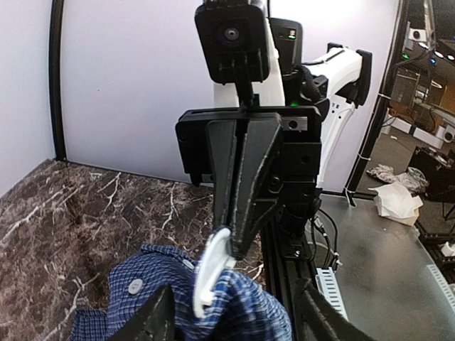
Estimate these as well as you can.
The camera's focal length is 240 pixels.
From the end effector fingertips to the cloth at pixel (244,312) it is 10 mm.
